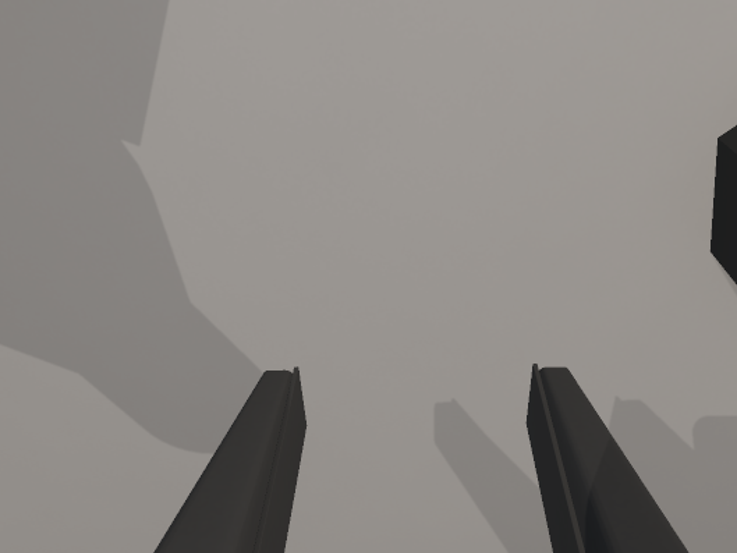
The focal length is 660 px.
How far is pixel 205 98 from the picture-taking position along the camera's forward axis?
0.111 metres

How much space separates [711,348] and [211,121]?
106mm

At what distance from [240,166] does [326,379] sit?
0.050 metres

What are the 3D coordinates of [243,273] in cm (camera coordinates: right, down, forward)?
(-2.4, -0.1, 12.8)

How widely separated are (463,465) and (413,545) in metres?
0.031

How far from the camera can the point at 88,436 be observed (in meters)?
0.153

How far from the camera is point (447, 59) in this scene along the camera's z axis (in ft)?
0.344

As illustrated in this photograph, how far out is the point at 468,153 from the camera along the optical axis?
0.370 ft

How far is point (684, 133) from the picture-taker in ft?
0.357

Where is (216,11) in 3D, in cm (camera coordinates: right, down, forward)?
(-2.3, -4.1, 10.4)

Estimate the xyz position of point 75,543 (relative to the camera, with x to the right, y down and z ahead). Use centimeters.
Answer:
(-7.6, 6.9, 17.3)

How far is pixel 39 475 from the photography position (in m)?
0.161

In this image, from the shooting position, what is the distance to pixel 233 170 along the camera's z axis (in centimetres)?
11.7

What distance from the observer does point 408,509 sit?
0.161 metres

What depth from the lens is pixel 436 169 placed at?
11.5 cm
